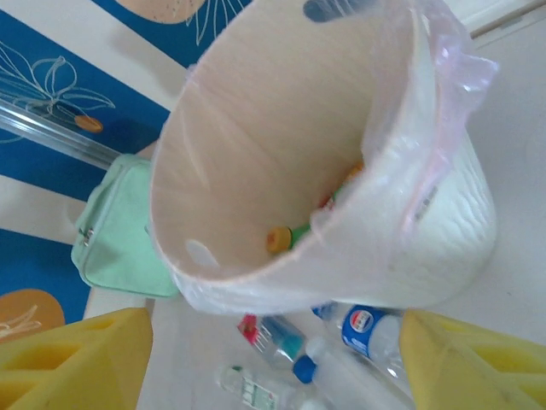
fingers to the bin located at (444, 240) forward along the gripper's pointing direction (inches): 6
the bin located at (444, 240) lateral side vs the fingertips: right
